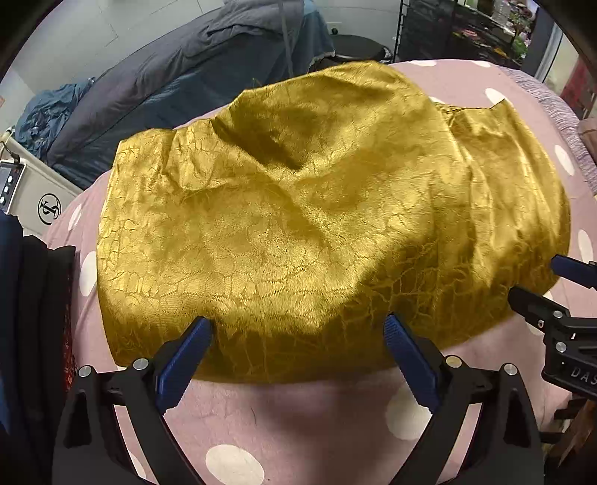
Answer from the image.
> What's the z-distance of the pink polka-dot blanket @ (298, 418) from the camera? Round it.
16 centimeters
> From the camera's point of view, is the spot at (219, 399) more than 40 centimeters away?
no
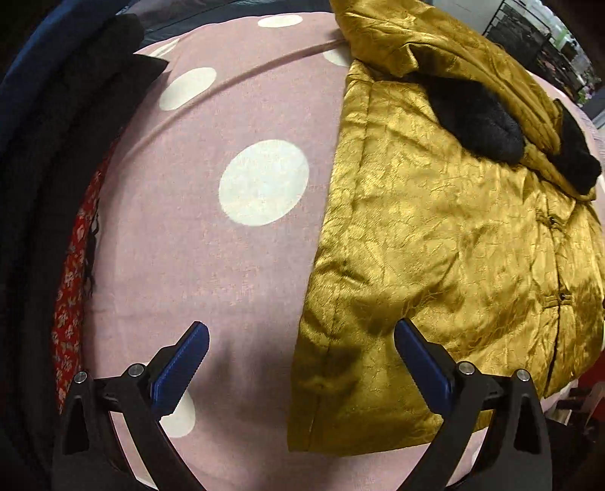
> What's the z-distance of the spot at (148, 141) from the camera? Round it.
16 centimeters
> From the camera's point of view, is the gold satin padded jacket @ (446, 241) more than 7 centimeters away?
yes
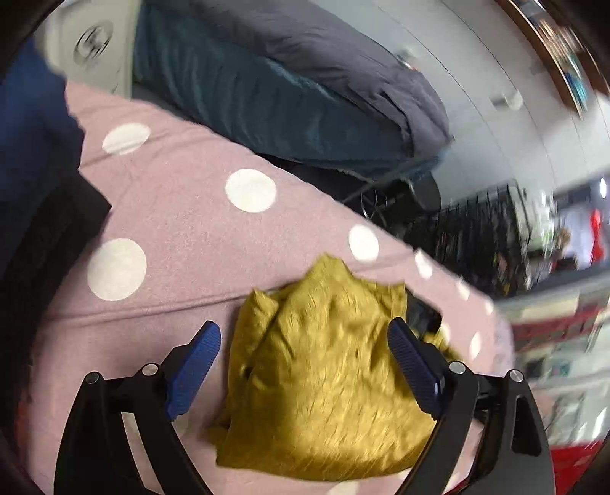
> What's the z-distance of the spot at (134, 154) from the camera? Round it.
20 centimeters
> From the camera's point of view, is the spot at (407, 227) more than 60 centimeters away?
yes
